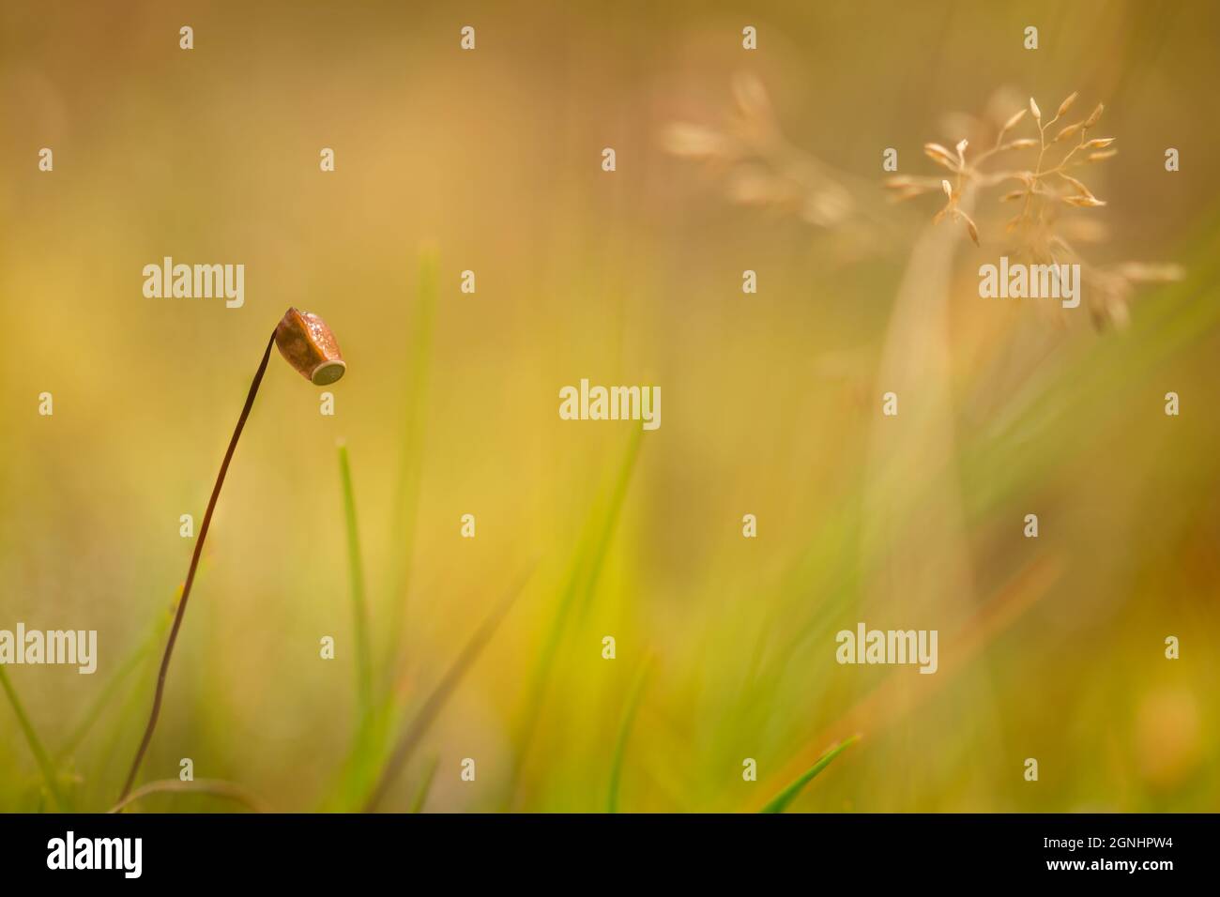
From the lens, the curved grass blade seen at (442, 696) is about 0.072 m away.
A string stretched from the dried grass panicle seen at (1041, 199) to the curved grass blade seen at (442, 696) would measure 0.056 m.
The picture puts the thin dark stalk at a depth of 0.064 m.
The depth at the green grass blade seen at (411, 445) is 0.076 m.
